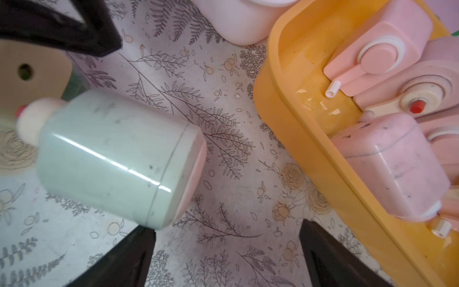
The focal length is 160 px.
How far should you strafe to line up with the green sharpener at column 112, row 159 (m)?

left 0.050

